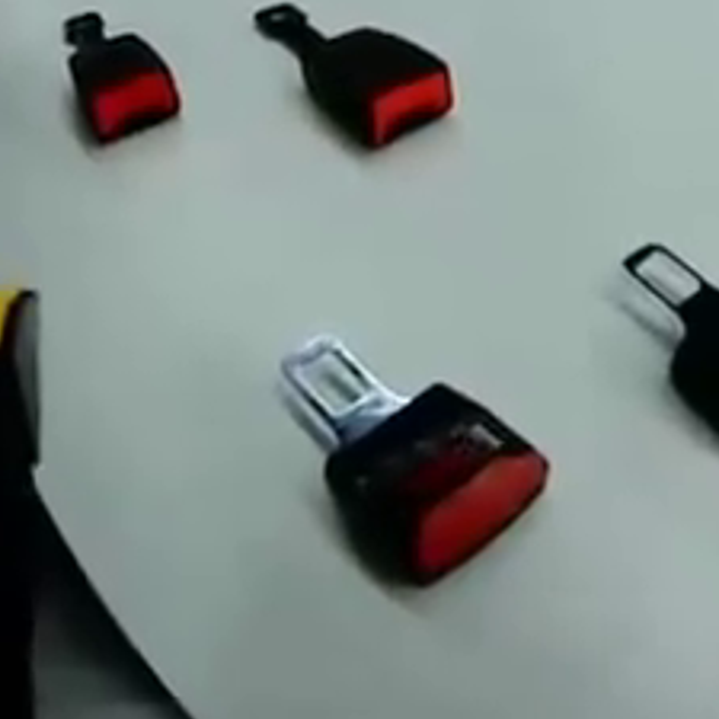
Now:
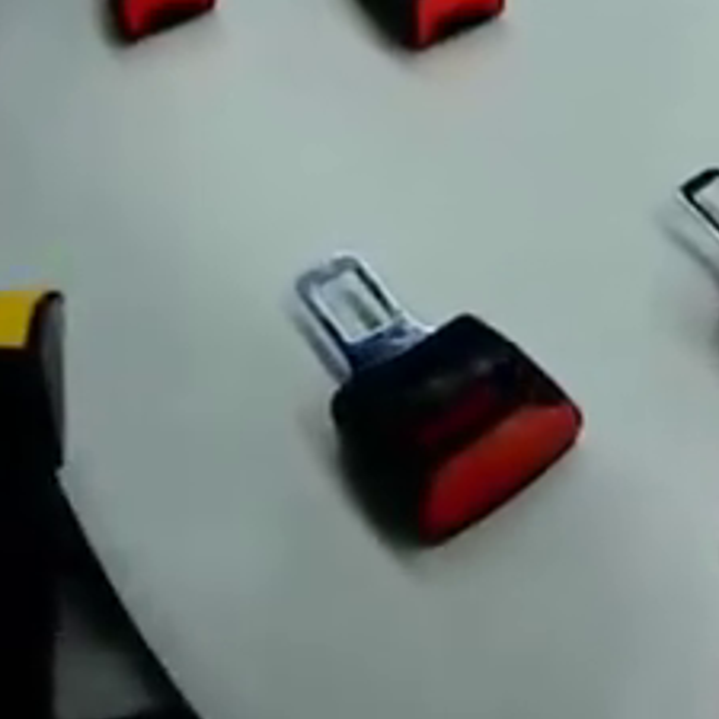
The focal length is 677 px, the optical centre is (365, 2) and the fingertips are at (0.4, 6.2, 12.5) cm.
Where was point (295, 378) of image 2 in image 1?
[290, 453]
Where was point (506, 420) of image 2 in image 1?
[481, 472]
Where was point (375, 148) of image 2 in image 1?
[341, 240]
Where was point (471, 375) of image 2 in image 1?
[447, 436]
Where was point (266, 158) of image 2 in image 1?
[241, 252]
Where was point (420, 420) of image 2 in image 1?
[404, 478]
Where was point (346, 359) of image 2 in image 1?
[333, 431]
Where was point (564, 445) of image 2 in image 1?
[535, 491]
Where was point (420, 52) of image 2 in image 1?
[376, 151]
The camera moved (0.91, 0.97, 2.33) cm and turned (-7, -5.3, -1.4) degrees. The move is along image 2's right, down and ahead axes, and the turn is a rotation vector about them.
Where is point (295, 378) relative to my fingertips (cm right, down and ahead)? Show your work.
Same point in image 1: (290, 453)
Lens distortion: too large to triangulate
Estimated depth ≈ 17.2 cm
Right of the camera ≈ -2.0 cm
Down from the camera ≈ 10.8 cm
From the fingertips = (right, down, depth) - fingertips = (-2.0, 10.8, 17.2) - (0.4, 6.2, 12.5) = (-2.4, 4.6, 4.7) cm
Is that point where the fingertips would close? no
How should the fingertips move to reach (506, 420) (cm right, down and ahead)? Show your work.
Same point in image 1: (481, 472)
Lens distortion: too large to triangulate
Estimated depth ≈ 13.3 cm
Right of the camera ≈ 3.3 cm
Down from the camera ≈ 9.7 cm
From the fingertips = (right, down, depth) - fingertips = (3.3, 9.7, 13.3) - (0.4, 6.2, 12.5) = (2.9, 3.5, 0.8) cm
Is that point where the fingertips would close? no
